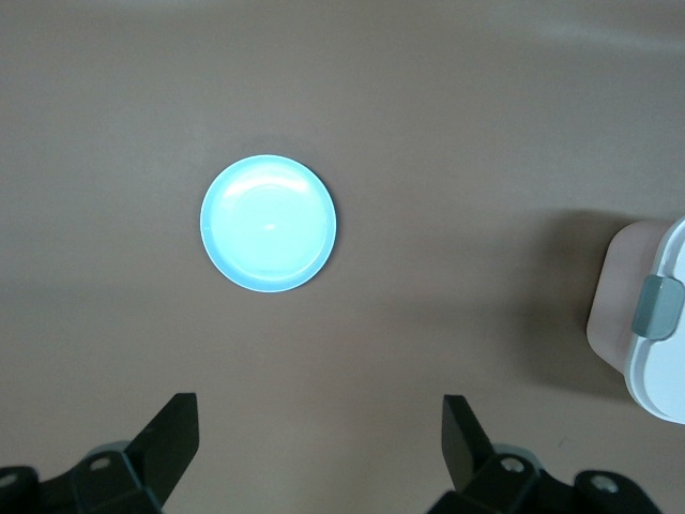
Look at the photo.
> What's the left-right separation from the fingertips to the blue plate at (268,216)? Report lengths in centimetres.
left by 9.7 centimeters
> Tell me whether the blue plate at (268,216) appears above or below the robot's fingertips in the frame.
above
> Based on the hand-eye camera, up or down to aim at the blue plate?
up
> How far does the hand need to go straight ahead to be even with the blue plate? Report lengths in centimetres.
41.5 centimeters
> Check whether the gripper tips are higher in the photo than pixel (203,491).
yes
